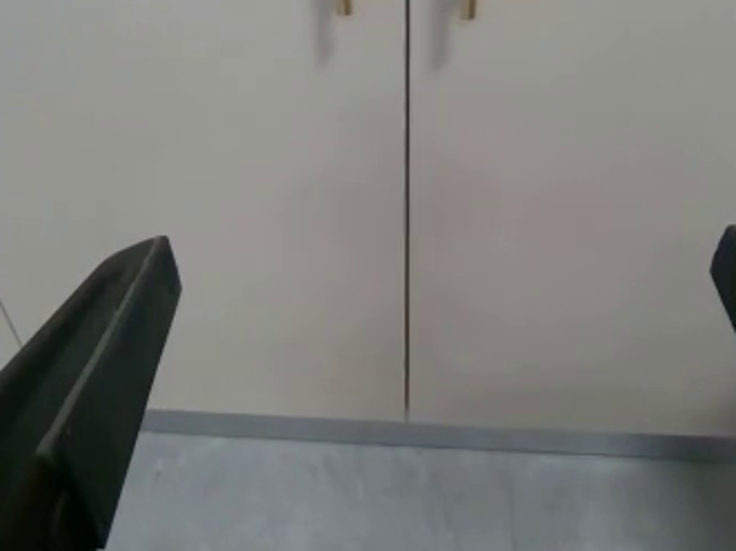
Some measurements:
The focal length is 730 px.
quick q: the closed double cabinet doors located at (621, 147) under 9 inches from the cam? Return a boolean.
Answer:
False
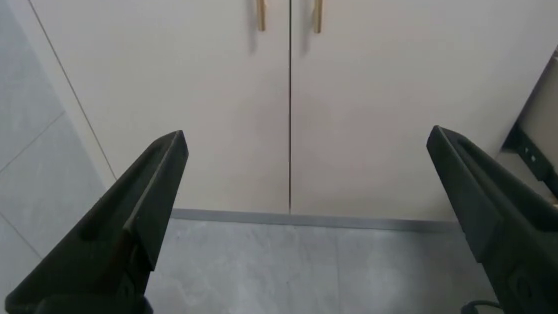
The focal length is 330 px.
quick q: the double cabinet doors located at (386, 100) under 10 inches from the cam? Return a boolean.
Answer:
False
